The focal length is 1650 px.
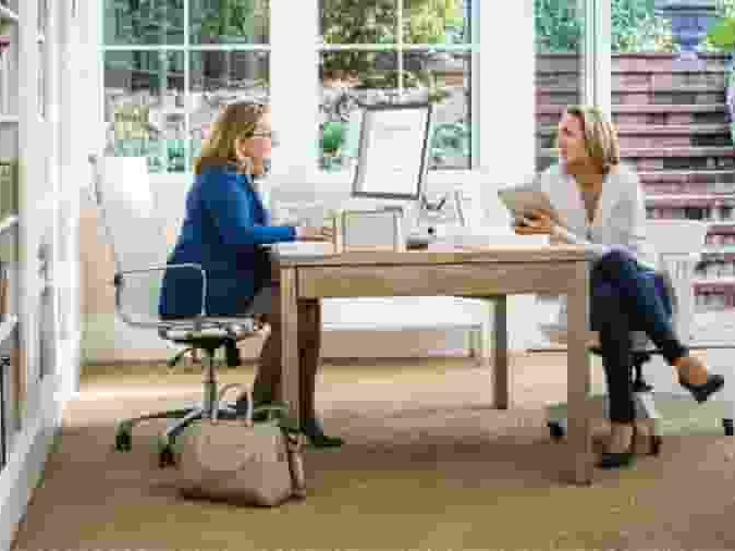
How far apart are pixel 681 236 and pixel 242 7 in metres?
2.56

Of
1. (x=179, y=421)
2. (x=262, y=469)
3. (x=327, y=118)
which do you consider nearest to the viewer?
(x=262, y=469)

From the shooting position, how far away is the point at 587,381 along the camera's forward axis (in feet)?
15.3

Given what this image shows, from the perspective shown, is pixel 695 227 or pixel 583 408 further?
pixel 695 227

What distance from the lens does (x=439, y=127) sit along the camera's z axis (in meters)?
7.65

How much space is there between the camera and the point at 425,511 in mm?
4333

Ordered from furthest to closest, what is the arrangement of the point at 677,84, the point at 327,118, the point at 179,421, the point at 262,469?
the point at 677,84, the point at 327,118, the point at 179,421, the point at 262,469

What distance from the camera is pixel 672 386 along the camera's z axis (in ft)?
22.4

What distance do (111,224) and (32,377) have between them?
636mm

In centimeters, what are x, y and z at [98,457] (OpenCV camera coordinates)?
(-84, 57, 518)

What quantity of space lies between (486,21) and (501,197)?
7.71 ft

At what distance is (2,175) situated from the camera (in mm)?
4478

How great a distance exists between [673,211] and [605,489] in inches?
230

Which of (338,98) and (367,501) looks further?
(338,98)

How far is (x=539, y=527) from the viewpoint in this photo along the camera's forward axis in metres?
4.12

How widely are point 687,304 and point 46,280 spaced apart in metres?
2.18

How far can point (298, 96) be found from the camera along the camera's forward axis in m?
7.45

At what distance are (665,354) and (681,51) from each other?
238 inches

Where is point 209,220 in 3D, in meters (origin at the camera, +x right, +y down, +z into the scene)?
(-0.50, -0.18, 5.26)

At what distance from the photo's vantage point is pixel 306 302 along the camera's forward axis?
5.30 metres

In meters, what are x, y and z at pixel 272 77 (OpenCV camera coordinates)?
(-0.43, -0.89, 7.46)

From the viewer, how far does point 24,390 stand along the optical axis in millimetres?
4795

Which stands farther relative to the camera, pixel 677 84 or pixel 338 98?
pixel 677 84
